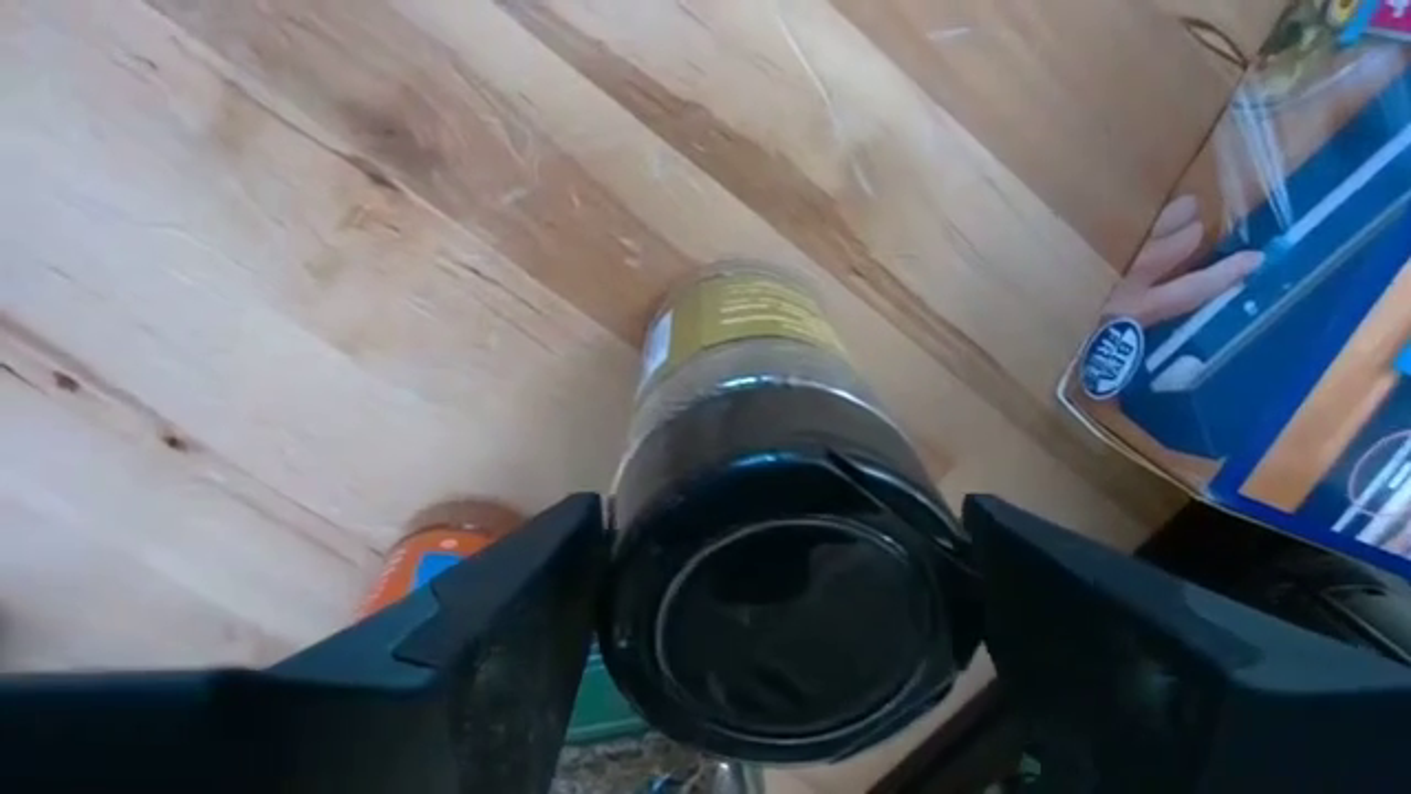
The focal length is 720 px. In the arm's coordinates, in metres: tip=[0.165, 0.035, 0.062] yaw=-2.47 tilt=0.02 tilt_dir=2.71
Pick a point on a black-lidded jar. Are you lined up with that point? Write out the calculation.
Black-lidded jar: pixel (790, 616)
Where the gripper would land: (788, 521)
Offset right in the image ≈ -0.001 m
Offset up in the image ≈ 0.000 m
Image right, in the arm's axes = (cos(yaw), sin(yaw)) = (cos(-2.47), sin(-2.47)) = (-0.783, -0.622)
Image up, in the arm's axes = (-sin(yaw), cos(yaw)) = (0.622, -0.783)
Move = offset right × image right + offset up × image up = -0.001 × (-0.783, -0.622) + 0.000 × (0.622, -0.783) = (0.001, 0.001) m
New position = tip + move = (0.165, 0.035) + (0.001, 0.001) = (0.166, 0.036) m
Length of the move = √(0.001² + 0.001²) = 0.001 m
Lined up (within 0.02 m)? 0.001 < 0.02, so yes
